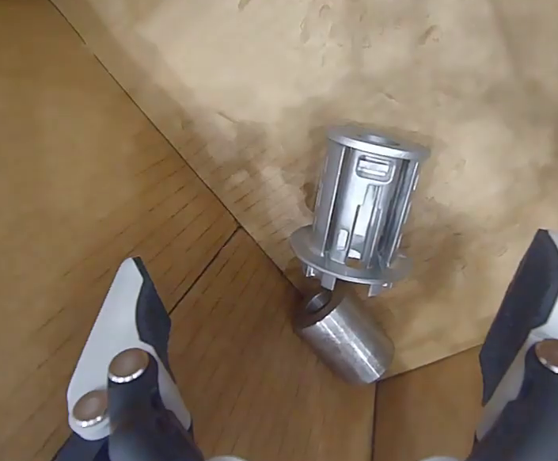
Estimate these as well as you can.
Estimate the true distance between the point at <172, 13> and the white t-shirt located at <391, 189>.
I can't tell, because I don't see any white t-shirt.
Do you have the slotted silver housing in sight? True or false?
true
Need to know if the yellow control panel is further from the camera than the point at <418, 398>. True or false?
No yellow control panel in view, so I can't say.
